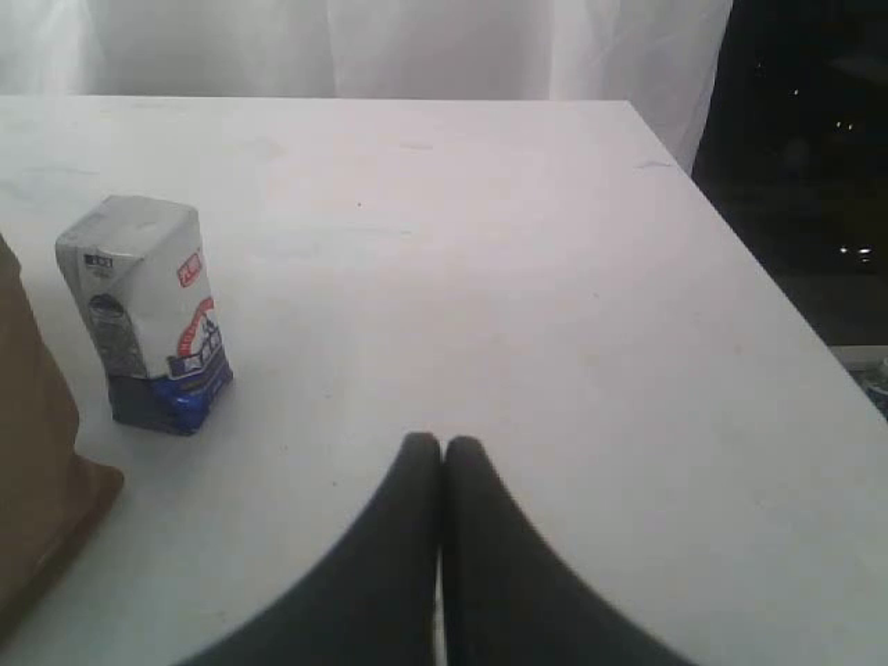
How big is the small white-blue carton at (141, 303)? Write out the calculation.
True size ≈ 11.5 cm
Edge pixels: (118, 196), (169, 433)
Apparent size = √((169 − 118)² + (433 − 196)²) = 242 px
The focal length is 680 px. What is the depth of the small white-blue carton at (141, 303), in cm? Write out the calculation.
Distance = focal length × true size / apparent size = 680 × 11.5 / 242 = 32.3 cm
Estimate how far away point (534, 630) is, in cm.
6.4
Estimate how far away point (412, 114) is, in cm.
69.3
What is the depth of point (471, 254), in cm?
47.9
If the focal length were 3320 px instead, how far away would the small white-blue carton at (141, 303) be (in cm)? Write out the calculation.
Distance = focal length × true size / apparent size = 3320 × 11.5 / 242 = 157.8 cm
